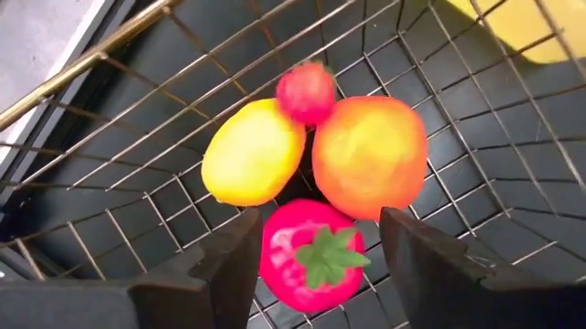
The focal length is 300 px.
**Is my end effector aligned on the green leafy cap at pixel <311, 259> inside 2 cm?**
Nope

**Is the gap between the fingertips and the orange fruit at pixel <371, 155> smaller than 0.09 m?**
Yep

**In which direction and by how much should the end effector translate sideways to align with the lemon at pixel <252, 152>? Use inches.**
1.4 in to the left

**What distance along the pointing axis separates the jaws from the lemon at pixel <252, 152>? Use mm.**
70 mm

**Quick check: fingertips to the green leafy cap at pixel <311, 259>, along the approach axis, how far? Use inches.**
1.6 in

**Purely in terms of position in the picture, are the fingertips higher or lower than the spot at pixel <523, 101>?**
Lower

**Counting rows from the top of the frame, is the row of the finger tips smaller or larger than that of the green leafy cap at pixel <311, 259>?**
Smaller

